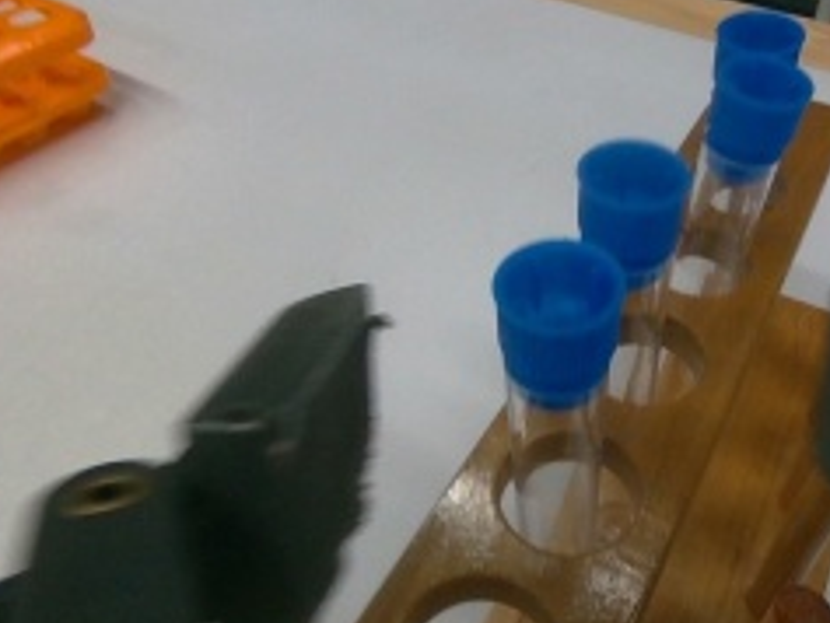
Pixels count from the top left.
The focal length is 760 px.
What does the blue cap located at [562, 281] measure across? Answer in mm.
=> 14 mm
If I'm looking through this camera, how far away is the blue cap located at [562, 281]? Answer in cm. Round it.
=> 10 cm
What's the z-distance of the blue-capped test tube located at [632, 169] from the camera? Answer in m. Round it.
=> 0.11 m
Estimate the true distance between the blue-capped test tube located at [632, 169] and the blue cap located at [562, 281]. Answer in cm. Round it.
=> 3 cm
